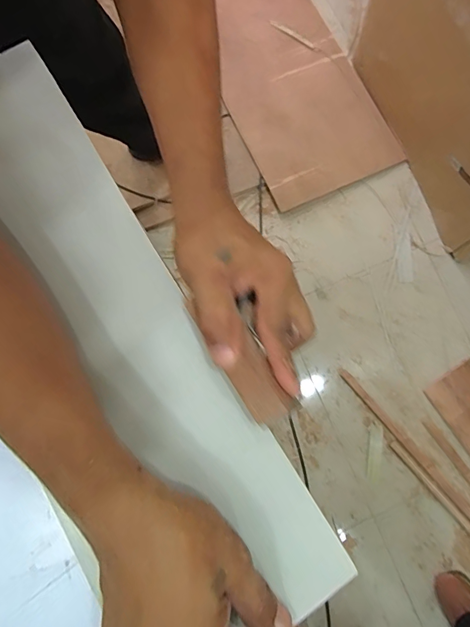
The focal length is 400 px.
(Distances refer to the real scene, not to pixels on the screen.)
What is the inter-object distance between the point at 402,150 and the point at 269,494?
4.016 feet

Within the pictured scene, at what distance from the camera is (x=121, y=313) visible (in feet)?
0.99

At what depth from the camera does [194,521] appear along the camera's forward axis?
23.1 cm

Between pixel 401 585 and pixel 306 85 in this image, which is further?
pixel 306 85

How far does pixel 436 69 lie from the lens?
2.986 ft

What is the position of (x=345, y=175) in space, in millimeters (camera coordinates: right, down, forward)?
(350, -440, 1207)

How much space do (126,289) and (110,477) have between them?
0.14 meters

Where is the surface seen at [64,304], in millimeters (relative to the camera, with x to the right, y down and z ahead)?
(-128, -8, 308)

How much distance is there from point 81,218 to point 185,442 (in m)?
0.19

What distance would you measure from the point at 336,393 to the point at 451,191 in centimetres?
63.9

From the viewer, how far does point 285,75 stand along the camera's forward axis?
1.28 m

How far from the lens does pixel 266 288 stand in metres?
0.27

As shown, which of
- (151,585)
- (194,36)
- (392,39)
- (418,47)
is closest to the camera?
(151,585)

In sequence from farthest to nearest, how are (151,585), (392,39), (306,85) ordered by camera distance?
1. (306,85)
2. (392,39)
3. (151,585)

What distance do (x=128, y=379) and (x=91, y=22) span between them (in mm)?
621

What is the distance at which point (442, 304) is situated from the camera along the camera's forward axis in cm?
112.6

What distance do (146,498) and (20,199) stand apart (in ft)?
0.83

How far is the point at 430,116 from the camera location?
3.273ft

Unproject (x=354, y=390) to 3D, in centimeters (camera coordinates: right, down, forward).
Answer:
(33.2, 20.9, 108.9)

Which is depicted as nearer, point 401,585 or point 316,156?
point 401,585

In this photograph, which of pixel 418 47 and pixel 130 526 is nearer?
pixel 130 526

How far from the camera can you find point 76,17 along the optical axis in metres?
0.60

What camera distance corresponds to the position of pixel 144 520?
220 millimetres
